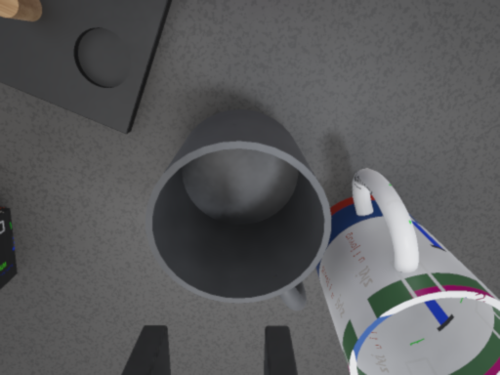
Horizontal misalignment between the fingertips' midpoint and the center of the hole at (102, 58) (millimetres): 120
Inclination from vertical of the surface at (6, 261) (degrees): 0
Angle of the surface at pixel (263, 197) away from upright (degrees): 90
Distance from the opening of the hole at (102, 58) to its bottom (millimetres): 5
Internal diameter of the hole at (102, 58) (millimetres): 31
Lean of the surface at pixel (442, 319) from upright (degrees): 0
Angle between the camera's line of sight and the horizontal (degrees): 67
